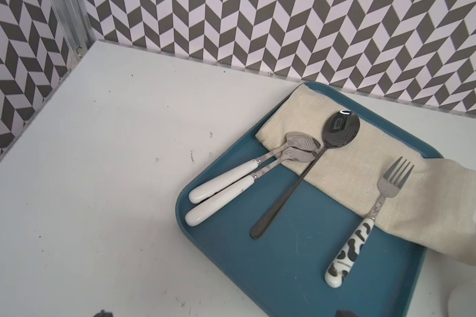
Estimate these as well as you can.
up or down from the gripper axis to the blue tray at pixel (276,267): Down.
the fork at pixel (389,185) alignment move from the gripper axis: 21.7 centimeters right / 4.0 centimeters down.
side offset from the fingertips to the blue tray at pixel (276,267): 6.8 centimeters right.
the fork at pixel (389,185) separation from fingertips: 28.8 centimeters.
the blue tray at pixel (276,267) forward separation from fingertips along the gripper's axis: 10.9 centimeters.
